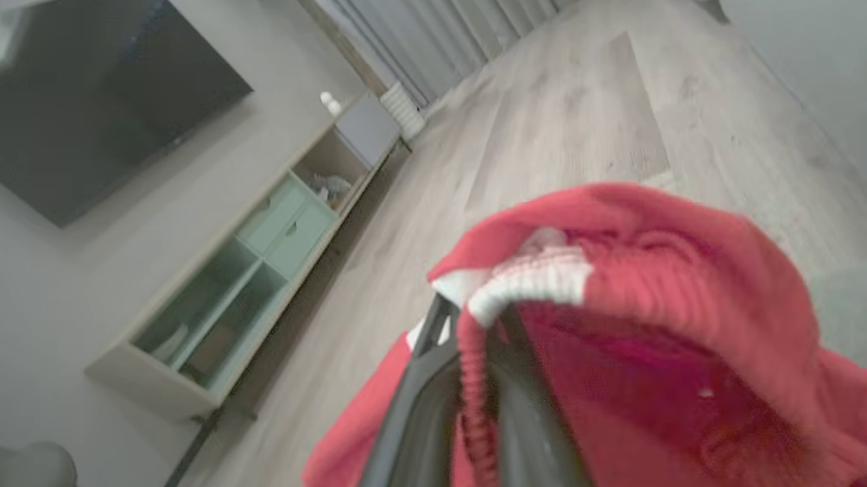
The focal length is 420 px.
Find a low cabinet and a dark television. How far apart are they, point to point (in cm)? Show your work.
Low cabinet: at (256, 271), depth ≈ 171.6 cm
Dark television: at (73, 89), depth ≈ 157.7 cm
Difference in the image plane ≈ 98.7 cm
Depth difference = 171.6 − 157.7 = 13.9 cm
Straight-line distance = √(difference in the image plane² + depth difference²) = √(98.7² + 13.9²) = 99.7 cm
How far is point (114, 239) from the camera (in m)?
1.617
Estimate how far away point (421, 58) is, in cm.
348.1
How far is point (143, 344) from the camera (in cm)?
150.7
